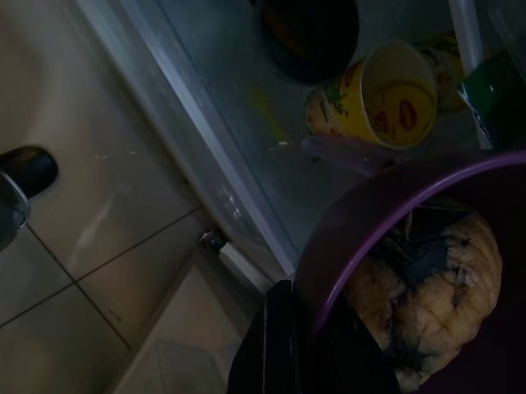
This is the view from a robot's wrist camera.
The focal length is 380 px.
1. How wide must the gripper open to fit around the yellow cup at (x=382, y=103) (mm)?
87 millimetres
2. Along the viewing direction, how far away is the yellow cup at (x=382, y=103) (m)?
0.330 metres
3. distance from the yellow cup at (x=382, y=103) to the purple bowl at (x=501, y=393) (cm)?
25.9 centimetres
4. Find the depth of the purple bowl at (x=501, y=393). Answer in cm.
12.8 centimetres
